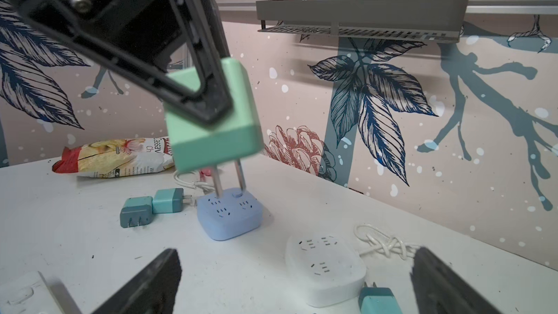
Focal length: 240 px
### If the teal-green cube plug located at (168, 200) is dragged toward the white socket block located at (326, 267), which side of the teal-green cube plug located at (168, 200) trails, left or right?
left

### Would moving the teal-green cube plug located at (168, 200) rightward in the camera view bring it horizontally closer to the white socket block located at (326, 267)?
yes

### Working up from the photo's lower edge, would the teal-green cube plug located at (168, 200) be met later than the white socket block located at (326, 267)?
yes

